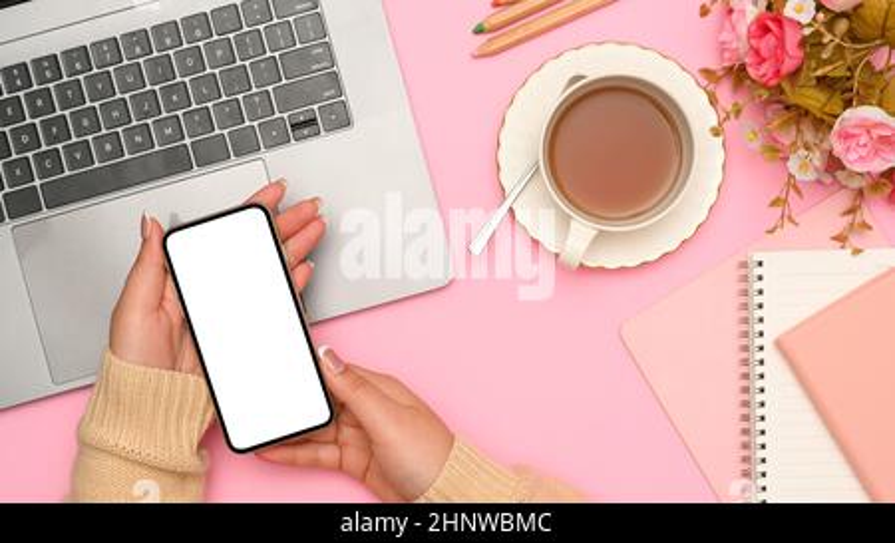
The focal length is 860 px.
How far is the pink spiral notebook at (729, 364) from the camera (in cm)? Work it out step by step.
Edges: (653, 395), (894, 251)
Physical size parallel to the image plane ≈ 25.6 cm
Size in the image = √((894 - 653)² + (395 - 251)²) = 281 px
Distance from the camera = focal length · physical size / size in the image = 860 · 25.6 / 281 = 78.3 cm
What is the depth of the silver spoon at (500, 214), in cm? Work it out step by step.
Edges: (535, 161), (471, 254)
Physical size parallel to the image plane ≈ 10.0 cm
Size in the image = √((535 - 471)² + (254 - 161)²) = 113 px
Distance from the camera = focal length · physical size / size in the image = 860 · 10.0 / 113 = 76.1 cm
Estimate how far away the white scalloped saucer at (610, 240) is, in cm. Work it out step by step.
Edges: (497, 155), (725, 155)
Physical size parallel to the image plane ≈ 20.0 cm
Size in the image = 725 - 497 = 228 px
Distance from the camera = focal length · physical size / size in the image = 860 · 20.0 / 228 = 75.4 cm
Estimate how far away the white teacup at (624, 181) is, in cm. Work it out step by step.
Edges: (582, 81), (581, 263)
Physical size parallel to the image plane ≈ 15.4 cm
Size in the image = √((582 - 581)² + (263 - 81)²) = 182 px
Distance from the camera = focal length · physical size / size in the image = 860 · 15.4 / 182 = 72.8 cm
